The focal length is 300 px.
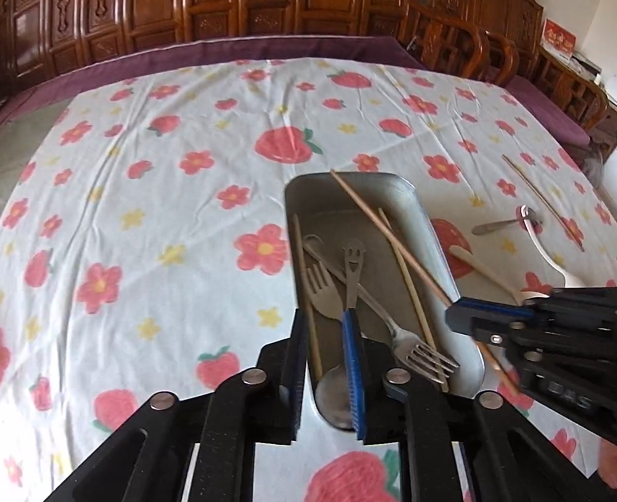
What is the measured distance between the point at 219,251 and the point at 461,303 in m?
0.21

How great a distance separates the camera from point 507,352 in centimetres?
11.8

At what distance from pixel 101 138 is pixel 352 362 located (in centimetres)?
48.5

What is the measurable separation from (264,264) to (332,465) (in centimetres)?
17.9

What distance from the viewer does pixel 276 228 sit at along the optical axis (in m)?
0.29

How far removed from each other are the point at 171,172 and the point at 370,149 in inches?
10.05

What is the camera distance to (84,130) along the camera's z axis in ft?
1.26

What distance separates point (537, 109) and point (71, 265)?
133.0cm

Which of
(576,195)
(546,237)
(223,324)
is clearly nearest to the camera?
(223,324)

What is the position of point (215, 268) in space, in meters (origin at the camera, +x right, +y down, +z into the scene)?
(-0.084, 0.016, 0.265)

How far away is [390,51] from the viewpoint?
2.981ft

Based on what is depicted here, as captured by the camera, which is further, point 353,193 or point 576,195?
point 576,195

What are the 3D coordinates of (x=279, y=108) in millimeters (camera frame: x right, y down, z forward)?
(-45, -214, 419)

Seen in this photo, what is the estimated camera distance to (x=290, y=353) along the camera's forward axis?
95 mm

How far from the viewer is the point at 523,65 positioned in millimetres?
1064

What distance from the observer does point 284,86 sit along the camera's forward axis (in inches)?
18.16

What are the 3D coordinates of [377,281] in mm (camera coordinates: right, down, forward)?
(62, 28, 267)

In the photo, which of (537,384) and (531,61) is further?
(531,61)

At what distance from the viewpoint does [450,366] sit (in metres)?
0.22

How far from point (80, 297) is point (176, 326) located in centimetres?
11.6

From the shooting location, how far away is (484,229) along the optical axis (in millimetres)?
316

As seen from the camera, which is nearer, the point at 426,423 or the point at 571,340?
the point at 426,423

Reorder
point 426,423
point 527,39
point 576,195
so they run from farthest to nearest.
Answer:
point 527,39 → point 576,195 → point 426,423
